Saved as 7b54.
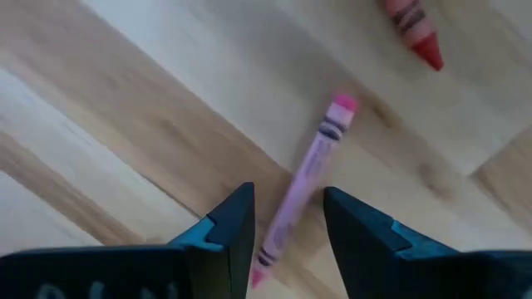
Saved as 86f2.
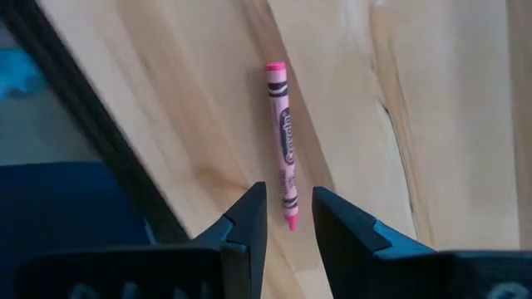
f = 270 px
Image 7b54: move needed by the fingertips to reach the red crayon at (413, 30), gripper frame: right: 1.4 inches, up: 2.4 inches, forward: 0.1 inches
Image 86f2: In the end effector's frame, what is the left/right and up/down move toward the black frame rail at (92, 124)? left: 4.2 inches, up: 0.7 inches
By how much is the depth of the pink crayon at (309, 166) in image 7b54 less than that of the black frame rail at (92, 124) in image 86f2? 1.5 inches
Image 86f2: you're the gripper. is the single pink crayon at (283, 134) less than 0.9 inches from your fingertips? nope
